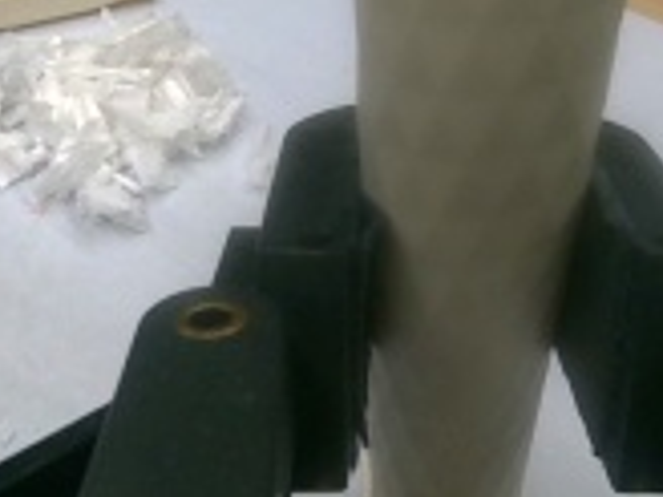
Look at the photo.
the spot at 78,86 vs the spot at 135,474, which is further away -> the spot at 78,86
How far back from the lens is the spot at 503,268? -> 0.086m
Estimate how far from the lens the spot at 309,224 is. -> 0.080m
